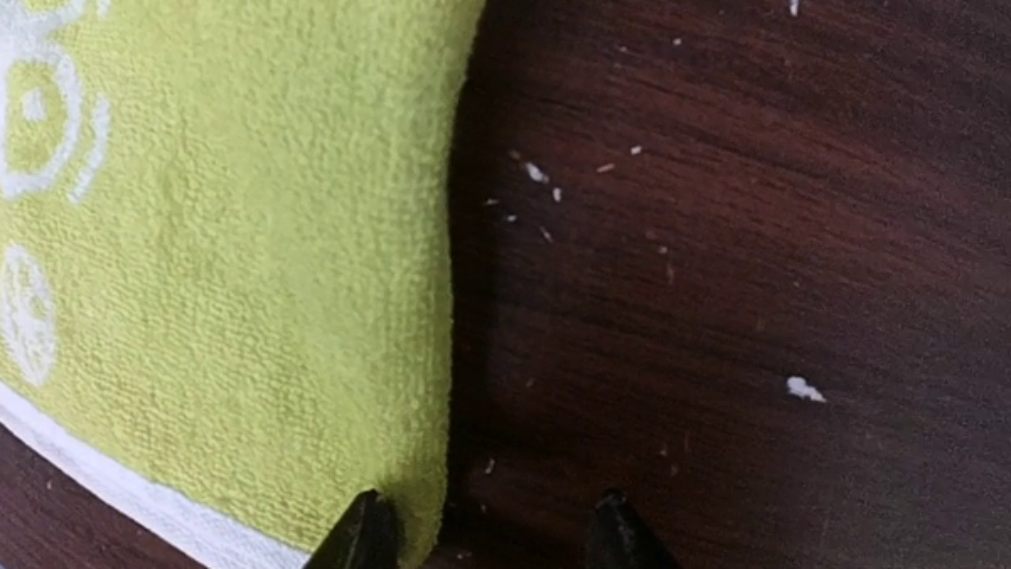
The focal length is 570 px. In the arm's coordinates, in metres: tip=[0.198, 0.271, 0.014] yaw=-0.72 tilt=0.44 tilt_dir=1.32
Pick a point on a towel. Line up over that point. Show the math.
Towel: pixel (192, 110)
Spot straight below the gripper: (495, 502)
Gap right in the picture ≈ -0.050 m
Gap up in the picture ≈ 0.073 m
Picture right, in the arm's axes = (cos(yaw), sin(yaw)) = (cos(-0.72), sin(-0.72)) = (0.752, -0.659)
Picture up, in the arm's axes = (-sin(yaw), cos(yaw)) = (0.659, 0.752)
Move = gap right × picture right + gap up × picture up = -0.050 × (0.752, -0.659) + 0.073 × (0.659, 0.752) = (0.011, 0.088) m
Goal = tip + move = (0.198, 0.271) + (0.011, 0.088) = (0.209, 0.359) m
Distance to move = √(0.011² + 0.088²) = 0.089 m
Lined up before the move (within 0.02 m)? 0.089 ≥ 0.02, so no
